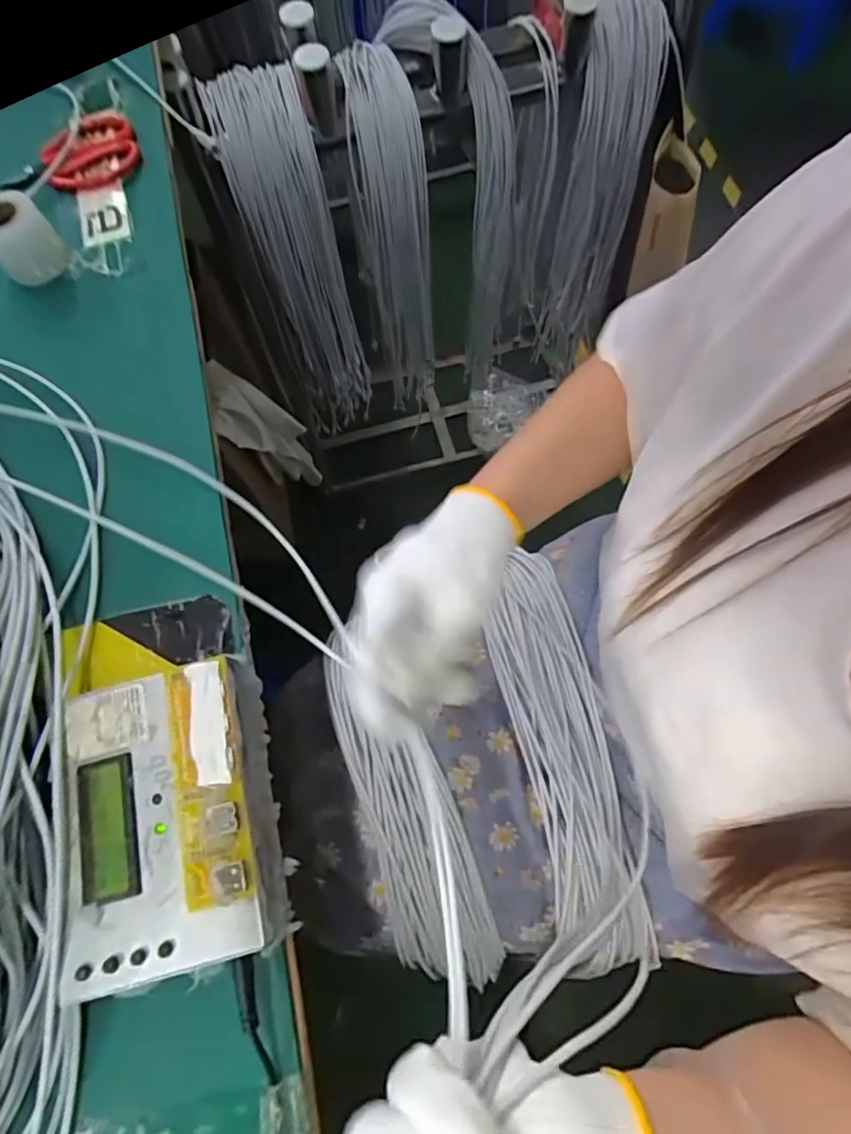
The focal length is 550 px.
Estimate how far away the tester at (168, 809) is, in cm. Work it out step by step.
Edge pixels: (172, 668), (172, 978)
Real size ≈ 15.6 cm
Size in pixels = 978 - 668 = 310 px
Distance from the camera = focal length × real size / size in pixels = 550 × 15.6 / 310 = 27.7 cm
